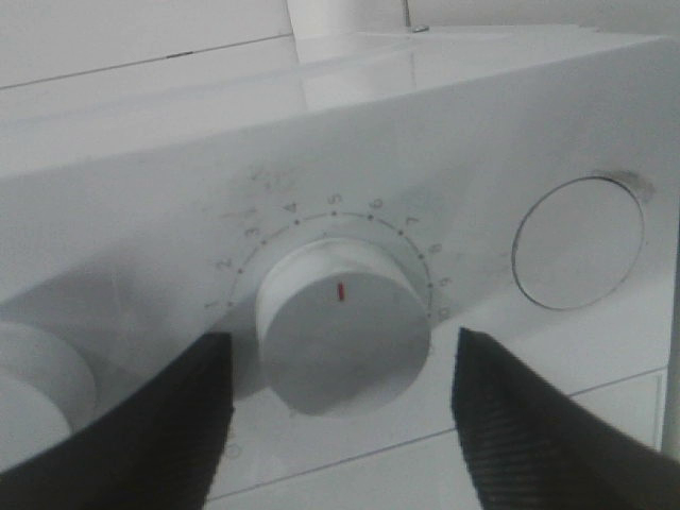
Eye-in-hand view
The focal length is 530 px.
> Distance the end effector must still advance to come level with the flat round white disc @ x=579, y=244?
about 2.1 cm
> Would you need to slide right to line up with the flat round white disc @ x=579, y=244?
yes
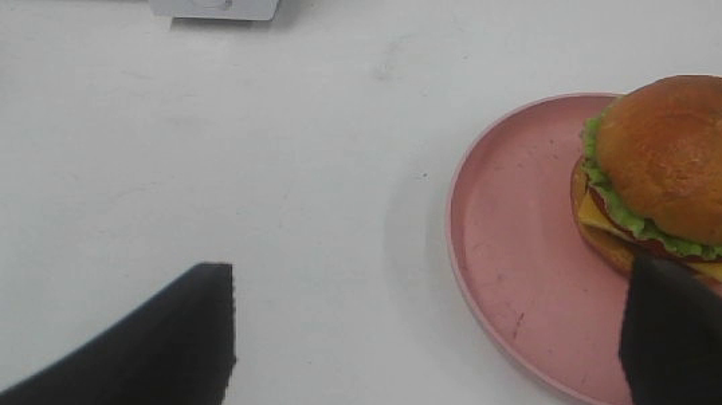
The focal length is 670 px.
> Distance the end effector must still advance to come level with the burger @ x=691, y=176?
about 18.7 cm
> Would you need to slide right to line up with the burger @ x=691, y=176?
yes
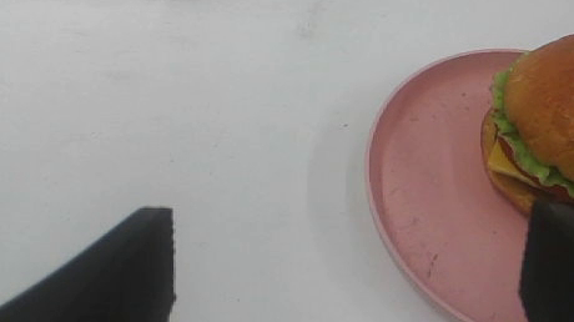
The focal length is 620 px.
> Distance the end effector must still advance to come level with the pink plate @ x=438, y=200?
about 23.9 cm
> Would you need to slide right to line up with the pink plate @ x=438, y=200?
yes
